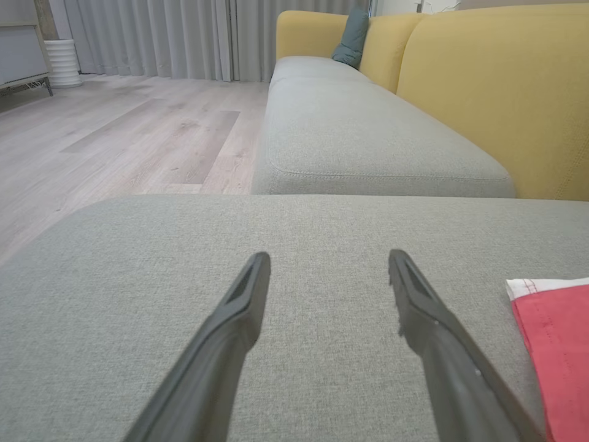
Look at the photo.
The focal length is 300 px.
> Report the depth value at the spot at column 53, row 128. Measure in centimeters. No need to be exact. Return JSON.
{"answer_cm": 181}
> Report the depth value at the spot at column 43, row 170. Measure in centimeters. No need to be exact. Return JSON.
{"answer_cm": 134}
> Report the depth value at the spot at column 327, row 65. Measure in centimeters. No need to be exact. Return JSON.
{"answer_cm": 200}
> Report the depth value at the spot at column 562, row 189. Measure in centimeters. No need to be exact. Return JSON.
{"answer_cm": 56}
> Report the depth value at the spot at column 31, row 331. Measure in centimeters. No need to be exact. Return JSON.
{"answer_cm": 23}
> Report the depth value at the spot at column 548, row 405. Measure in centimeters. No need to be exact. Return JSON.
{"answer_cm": 14}
